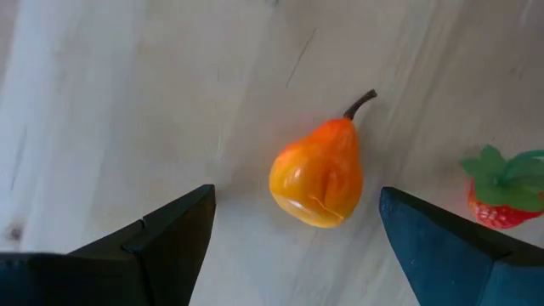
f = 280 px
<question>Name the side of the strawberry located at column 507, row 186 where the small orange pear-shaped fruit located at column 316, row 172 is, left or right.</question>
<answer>Left</answer>
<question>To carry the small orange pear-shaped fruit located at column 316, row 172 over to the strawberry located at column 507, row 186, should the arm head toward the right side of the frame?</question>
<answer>Yes</answer>
